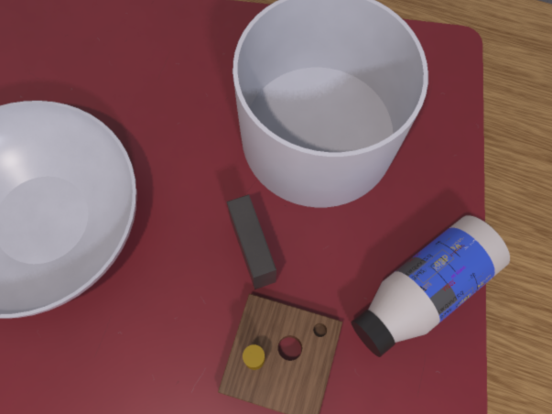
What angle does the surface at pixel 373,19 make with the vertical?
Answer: 0 degrees.
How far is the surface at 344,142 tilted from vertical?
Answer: 90 degrees.
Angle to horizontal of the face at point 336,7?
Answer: 90 degrees.
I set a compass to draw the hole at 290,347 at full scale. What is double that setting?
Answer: 0.017 meters.
